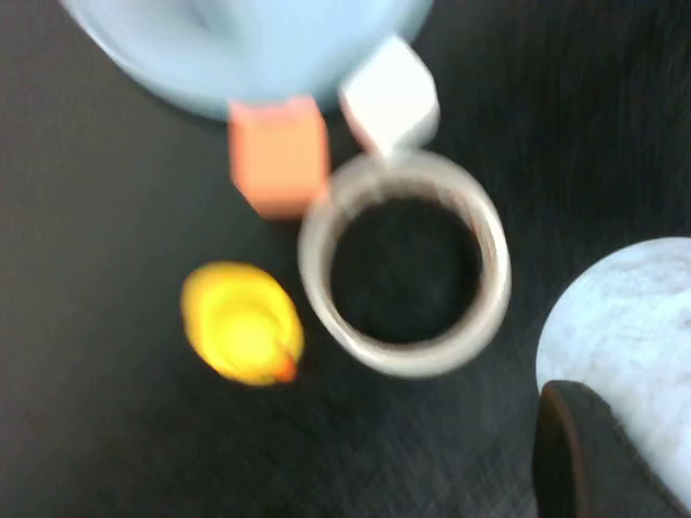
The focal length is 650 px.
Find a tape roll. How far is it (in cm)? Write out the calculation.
Position in the image: (405, 276)
Edge pixels: (397, 155), (412, 377)
Apparent size = sqrt((412 - 397)**2 + (377 - 155)**2) = 223 px
Real size ~ 10.6 cm
Distance from the camera = focal length * real size / apparent size = 650 * 10.6 / 223 = 30.9 cm
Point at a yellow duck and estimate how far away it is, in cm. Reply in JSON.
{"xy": [243, 325], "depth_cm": 29.7}
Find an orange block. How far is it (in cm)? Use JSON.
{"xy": [278, 155], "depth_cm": 30.0}
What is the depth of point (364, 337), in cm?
31.3
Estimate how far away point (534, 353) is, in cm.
31.0
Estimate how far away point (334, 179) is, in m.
0.325
